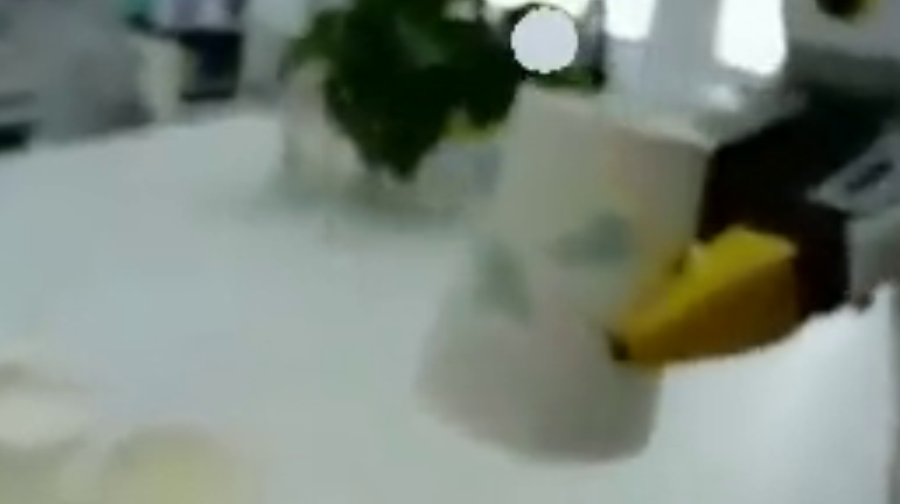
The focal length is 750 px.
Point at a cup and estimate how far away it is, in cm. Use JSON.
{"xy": [597, 201], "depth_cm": 17.1}
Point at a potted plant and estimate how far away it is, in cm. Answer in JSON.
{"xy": [400, 71], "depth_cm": 78.4}
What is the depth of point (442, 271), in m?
0.74
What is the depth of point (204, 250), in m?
0.73
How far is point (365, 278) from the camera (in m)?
0.70
